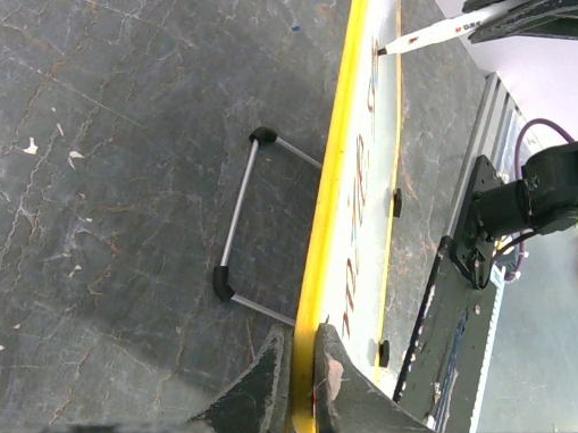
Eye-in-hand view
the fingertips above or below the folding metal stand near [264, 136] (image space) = below
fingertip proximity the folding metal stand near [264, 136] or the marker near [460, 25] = marker
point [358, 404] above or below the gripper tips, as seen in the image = below
